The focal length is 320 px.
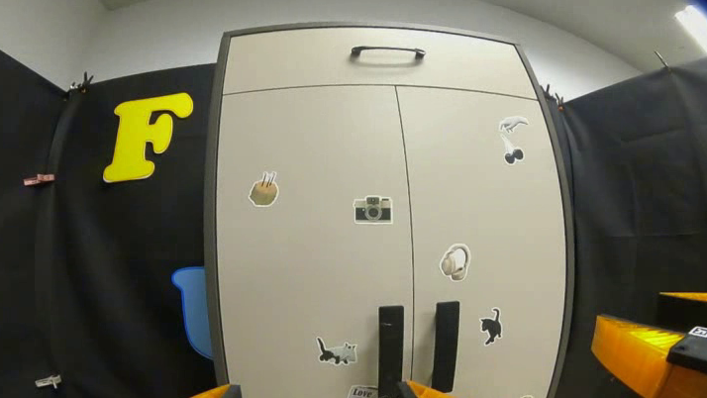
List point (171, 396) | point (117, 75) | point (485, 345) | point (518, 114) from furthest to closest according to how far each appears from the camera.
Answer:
point (117, 75) > point (171, 396) > point (518, 114) > point (485, 345)

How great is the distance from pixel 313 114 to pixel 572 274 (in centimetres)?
49.1

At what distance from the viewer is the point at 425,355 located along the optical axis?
0.379 metres

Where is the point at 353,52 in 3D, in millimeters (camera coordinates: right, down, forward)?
(7, -274, 473)

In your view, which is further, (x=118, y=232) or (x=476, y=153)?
(x=118, y=232)

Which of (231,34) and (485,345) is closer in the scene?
(485,345)

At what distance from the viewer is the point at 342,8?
4.233ft

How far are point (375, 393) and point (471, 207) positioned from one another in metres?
0.329

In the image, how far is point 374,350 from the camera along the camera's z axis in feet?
1.242

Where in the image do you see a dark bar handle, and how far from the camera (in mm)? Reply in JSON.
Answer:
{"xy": [387, 49], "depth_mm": 480}

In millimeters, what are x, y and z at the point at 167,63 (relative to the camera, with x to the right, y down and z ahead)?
(-673, -618, 957)

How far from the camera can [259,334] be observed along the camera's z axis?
14.57 inches

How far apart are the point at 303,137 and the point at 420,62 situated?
9.79 inches

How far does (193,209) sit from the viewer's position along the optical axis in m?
0.824

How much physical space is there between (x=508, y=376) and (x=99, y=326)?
1.052 m

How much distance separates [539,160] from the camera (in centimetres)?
45.6

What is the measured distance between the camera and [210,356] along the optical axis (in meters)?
0.728

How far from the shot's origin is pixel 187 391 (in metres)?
0.690
